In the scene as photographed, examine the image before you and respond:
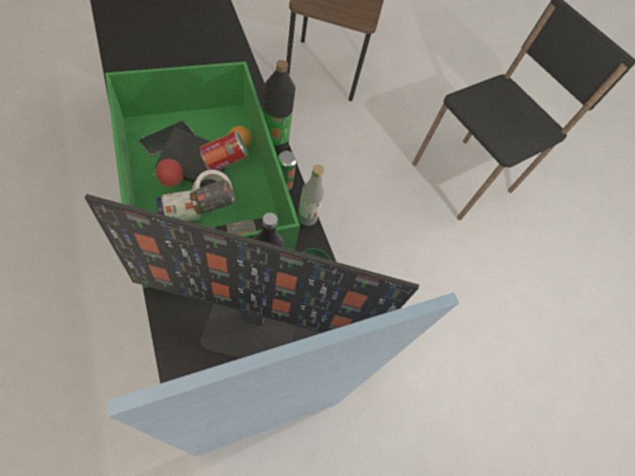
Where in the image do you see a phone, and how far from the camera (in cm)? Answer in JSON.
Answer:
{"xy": [161, 137], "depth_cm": 134.5}

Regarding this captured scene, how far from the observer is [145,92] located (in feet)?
4.304

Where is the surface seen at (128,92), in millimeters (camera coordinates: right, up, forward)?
(-561, 434, 1295)

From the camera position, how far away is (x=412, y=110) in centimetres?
250.6

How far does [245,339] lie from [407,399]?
0.907m

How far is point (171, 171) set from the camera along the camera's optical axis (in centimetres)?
117.3

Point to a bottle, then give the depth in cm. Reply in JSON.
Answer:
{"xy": [279, 106], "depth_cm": 121.9}

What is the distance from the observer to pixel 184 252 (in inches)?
31.47

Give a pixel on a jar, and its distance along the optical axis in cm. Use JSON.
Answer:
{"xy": [212, 196], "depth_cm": 106.6}

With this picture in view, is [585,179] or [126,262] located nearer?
[126,262]

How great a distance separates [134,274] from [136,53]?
94.7cm

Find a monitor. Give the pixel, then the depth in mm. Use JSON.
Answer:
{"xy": [244, 280], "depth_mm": 846}

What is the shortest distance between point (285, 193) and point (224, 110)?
0.508 meters

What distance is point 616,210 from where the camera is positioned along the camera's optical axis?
7.742 feet

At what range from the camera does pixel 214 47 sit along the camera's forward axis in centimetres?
159.2

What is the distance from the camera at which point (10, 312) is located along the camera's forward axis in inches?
65.02

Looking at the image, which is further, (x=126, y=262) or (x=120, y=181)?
(x=120, y=181)

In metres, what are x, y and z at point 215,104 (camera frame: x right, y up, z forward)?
(-0.336, 0.442, 1.435)

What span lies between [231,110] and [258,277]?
2.704ft

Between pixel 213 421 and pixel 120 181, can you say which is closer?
pixel 213 421

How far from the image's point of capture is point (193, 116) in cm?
141.5
